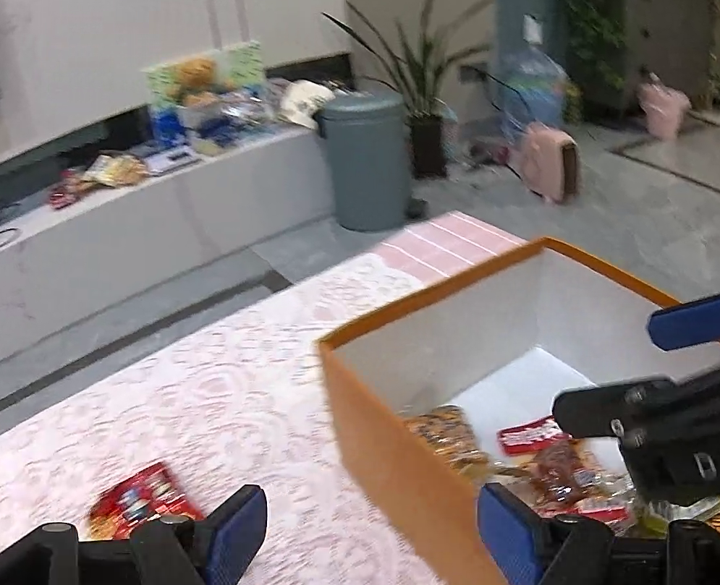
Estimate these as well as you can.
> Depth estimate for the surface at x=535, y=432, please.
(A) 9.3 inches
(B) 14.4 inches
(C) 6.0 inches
B
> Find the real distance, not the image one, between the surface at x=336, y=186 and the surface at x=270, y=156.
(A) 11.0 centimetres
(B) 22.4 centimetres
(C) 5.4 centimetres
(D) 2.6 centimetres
B
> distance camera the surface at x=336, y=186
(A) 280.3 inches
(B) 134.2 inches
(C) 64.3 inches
C
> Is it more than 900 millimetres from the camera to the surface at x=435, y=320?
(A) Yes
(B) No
B
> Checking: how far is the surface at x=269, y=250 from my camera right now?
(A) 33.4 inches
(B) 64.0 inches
B
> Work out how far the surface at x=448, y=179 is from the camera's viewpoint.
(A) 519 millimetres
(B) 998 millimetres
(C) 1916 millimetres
C
